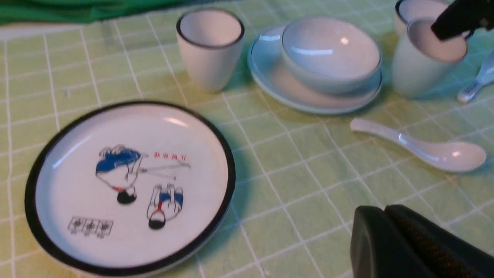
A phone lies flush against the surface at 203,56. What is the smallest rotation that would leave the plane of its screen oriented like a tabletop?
84°.
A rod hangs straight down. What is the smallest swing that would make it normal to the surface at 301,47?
44°.
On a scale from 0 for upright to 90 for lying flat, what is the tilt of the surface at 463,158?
72°.
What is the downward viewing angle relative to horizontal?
50°.
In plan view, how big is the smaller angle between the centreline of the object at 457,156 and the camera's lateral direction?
16°.
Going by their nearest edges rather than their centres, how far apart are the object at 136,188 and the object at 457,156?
6 inches.
